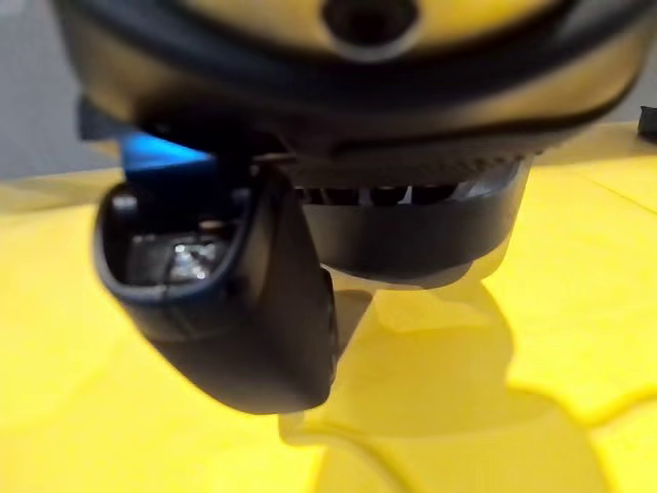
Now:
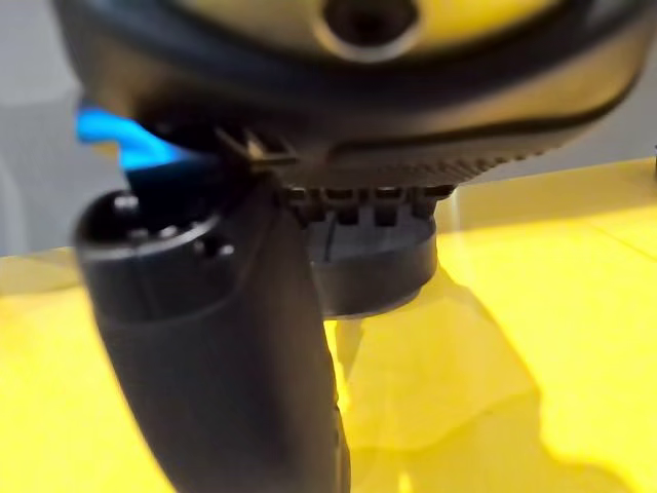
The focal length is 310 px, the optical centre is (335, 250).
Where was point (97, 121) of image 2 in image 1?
moved
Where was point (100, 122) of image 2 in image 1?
moved
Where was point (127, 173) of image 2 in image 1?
on the gripper
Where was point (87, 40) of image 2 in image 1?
on the gripper
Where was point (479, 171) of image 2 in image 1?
on the gripper
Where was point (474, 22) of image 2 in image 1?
on the gripper
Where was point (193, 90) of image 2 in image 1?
on the gripper
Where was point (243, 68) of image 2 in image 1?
on the gripper
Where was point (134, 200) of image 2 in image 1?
on the gripper
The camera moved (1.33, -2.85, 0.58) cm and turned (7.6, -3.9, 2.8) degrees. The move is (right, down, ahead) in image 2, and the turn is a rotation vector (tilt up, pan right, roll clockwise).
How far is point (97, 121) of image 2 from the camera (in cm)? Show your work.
Same point in image 1: it moved, so can't triangulate
Estimated depth: about 5.6 cm
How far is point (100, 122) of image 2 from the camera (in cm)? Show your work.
Same point in image 1: it moved, so can't triangulate
Estimated depth: about 5.6 cm
